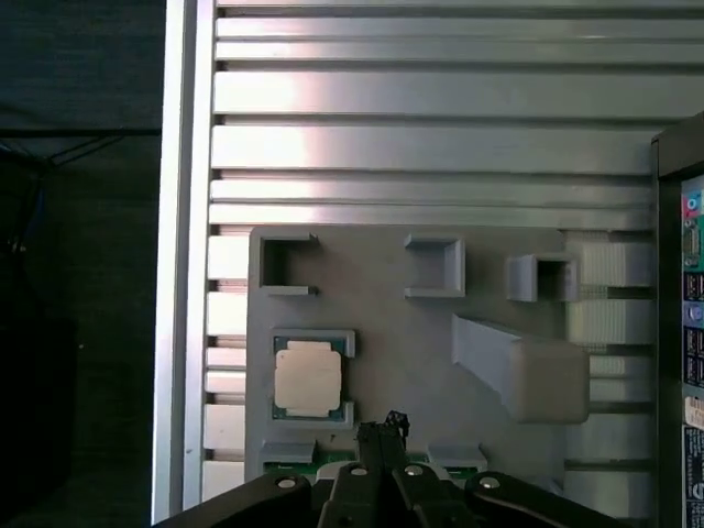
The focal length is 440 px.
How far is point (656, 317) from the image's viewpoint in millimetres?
288

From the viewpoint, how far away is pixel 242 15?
1.039ft

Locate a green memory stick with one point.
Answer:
(290,468)

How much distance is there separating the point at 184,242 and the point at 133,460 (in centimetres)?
108.8

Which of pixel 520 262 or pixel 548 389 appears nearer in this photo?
pixel 548 389

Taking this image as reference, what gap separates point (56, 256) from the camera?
3.869 ft

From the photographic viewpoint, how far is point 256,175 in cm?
31.3

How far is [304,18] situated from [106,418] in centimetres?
119.7

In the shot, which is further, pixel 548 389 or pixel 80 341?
pixel 80 341

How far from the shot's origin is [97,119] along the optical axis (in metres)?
1.20

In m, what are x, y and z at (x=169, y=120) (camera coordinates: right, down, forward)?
(-0.131, -0.108, 0.313)

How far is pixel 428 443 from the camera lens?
29.6 centimetres

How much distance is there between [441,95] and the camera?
308 mm

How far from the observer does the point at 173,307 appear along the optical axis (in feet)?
1.02

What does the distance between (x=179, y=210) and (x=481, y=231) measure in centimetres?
21.4

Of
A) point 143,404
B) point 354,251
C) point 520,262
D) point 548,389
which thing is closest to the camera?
point 548,389

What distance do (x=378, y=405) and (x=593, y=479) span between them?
0.16 m

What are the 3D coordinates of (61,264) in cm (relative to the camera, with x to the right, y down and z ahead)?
(-79.0, -1.5, 117.8)
